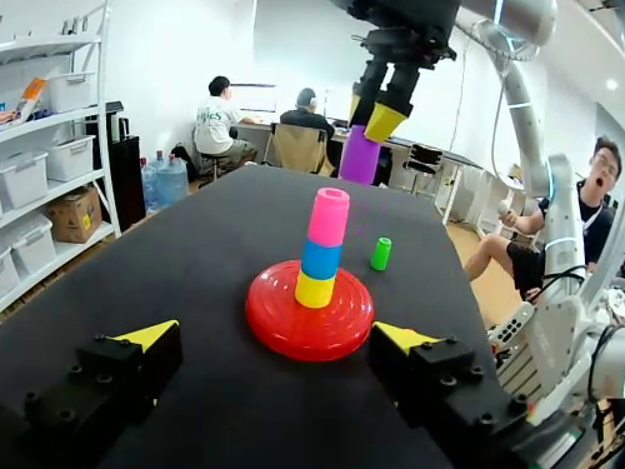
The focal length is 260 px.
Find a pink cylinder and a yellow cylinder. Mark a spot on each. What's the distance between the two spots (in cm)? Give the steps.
Pink cylinder: pixel (330, 208), depth ≈ 26.3 cm
Yellow cylinder: pixel (314, 293), depth ≈ 30.7 cm
Difference across the image ≈ 9.8 cm
Depth difference = 30.7 - 26.3 = 4.4 cm
Straight-line distance = √(difference across the image² + depth difference²) = √(9.8² + 4.4²) = 10.7 cm
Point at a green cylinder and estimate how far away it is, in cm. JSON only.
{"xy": [380, 258], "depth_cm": 42.6}
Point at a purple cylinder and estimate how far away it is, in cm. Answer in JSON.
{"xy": [360, 151], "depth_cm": 23.3}
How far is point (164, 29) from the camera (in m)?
1.78
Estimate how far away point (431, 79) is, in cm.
237.5
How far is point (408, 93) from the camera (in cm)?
17.9
